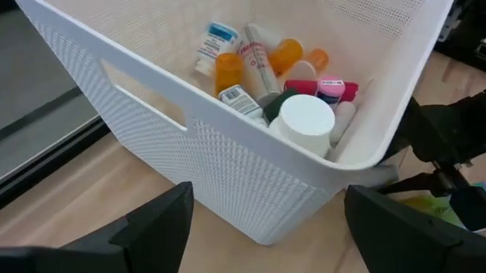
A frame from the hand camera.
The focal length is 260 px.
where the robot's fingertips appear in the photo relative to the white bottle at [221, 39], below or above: below
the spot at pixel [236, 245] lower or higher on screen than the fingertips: lower
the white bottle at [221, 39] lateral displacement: left: 4.9 cm
